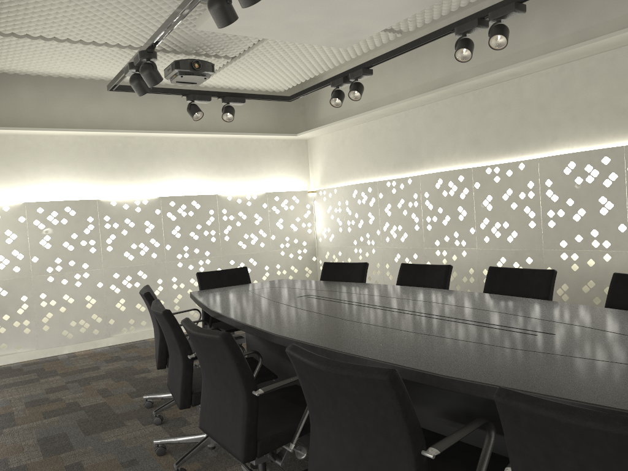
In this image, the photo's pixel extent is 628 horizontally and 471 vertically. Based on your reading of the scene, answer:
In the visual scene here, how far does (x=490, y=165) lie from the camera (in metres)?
4.21

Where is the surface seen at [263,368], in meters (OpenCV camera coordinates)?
(-0.25, 0.65, 2.65)

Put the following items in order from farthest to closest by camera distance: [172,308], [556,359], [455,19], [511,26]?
[172,308], [455,19], [511,26], [556,359]

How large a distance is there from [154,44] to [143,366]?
2.61m

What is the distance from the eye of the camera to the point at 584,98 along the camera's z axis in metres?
3.59

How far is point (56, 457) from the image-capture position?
2718 millimetres

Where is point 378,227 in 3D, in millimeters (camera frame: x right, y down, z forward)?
(640, -82, 5379)

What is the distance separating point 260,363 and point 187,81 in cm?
282

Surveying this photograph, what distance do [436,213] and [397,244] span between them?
0.57 metres

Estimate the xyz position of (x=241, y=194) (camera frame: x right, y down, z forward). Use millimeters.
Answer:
(-780, -441, 5885)

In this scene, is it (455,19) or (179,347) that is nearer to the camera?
(179,347)

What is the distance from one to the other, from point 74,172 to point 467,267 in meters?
3.66

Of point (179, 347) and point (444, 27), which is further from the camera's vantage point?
point (444, 27)

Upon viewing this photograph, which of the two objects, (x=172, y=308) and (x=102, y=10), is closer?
(x=102, y=10)

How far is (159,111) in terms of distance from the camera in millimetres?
5528

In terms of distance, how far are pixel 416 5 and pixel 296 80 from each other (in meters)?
2.84

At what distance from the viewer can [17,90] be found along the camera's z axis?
4.85 m

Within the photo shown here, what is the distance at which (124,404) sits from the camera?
3.47m

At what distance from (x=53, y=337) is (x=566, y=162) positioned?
4.42 m

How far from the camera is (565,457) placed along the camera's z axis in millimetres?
989

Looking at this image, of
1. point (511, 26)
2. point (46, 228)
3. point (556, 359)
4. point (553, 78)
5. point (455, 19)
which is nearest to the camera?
point (556, 359)

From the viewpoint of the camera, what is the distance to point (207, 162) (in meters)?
5.80

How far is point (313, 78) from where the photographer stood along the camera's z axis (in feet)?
20.3
